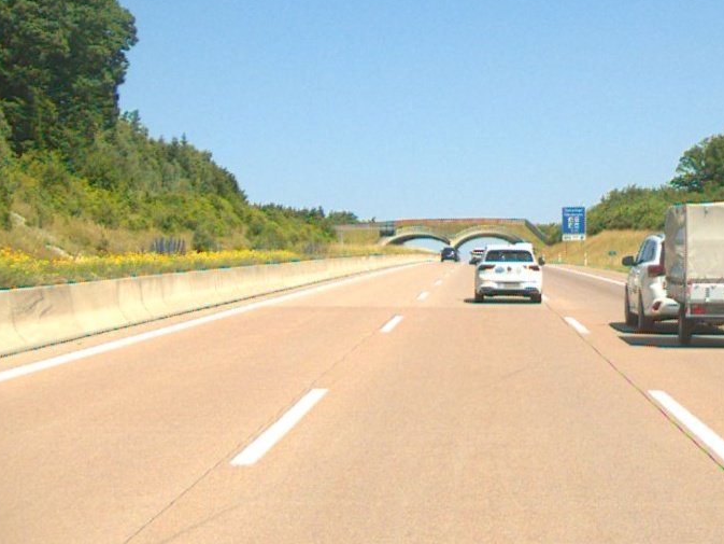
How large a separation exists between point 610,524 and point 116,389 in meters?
9.59

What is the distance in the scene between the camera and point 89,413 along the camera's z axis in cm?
1589

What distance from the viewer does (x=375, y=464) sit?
1215 cm

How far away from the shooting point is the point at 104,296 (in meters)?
30.4

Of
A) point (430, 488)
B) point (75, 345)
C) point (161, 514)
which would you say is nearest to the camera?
point (161, 514)

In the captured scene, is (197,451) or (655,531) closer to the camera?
(655,531)

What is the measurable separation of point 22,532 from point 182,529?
852mm

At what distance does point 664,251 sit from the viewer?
93.2ft

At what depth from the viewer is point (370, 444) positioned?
43.9 ft

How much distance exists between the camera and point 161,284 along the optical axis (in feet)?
118

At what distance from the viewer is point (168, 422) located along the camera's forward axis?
14925mm

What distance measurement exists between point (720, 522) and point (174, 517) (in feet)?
10.0

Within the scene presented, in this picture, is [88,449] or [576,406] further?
[576,406]

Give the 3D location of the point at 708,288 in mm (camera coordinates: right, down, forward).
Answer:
(4890, 220, 24239)

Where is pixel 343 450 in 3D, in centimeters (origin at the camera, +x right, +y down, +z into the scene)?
(-13, 126, 1294)

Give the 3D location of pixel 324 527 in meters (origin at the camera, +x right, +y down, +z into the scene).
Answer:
(-0.20, 1.31, 9.47)

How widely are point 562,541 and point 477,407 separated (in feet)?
24.1

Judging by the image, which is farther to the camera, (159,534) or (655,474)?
(655,474)

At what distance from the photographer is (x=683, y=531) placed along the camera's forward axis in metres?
9.23

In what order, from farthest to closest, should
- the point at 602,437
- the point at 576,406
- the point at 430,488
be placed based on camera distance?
the point at 576,406, the point at 602,437, the point at 430,488

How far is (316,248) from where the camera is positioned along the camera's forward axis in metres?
77.1

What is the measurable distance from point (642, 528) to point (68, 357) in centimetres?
1496

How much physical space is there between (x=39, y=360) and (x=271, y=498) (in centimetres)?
1261
